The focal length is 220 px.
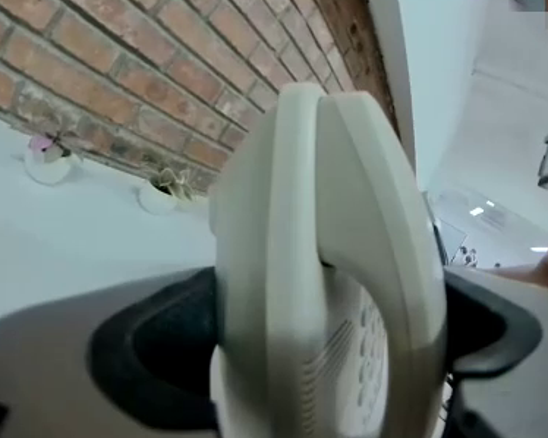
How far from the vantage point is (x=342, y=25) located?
1.391 ft

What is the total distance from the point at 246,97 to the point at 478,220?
5.26m

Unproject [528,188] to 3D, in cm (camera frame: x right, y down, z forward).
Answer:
(349.6, -18.5, 185.8)

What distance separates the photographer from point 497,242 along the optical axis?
3294mm

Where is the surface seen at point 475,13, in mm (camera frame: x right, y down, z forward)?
(1240, -1249, 626)

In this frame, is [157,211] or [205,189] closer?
[157,211]

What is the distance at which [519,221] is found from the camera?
89.10 inches

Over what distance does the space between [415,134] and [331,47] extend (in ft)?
2.47

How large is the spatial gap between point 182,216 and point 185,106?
0.20m

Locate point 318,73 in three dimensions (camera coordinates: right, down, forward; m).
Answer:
(0.108, -0.384, 0.497)

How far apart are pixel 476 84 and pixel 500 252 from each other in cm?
373.3

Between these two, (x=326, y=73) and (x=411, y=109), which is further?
(x=411, y=109)

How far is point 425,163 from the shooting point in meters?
1.58

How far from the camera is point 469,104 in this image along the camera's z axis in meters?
2.05

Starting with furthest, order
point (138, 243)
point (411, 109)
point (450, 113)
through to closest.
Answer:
point (450, 113), point (411, 109), point (138, 243)

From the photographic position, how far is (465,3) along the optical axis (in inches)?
19.02

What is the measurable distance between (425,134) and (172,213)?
1.38 meters

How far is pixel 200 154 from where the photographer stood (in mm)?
455

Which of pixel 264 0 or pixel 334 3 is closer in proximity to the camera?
pixel 264 0

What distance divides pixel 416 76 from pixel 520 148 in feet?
10.40

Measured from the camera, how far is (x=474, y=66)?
122.4 centimetres

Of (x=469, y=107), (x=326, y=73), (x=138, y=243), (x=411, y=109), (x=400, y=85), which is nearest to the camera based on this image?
(x=138, y=243)

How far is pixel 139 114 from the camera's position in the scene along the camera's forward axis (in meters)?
0.33
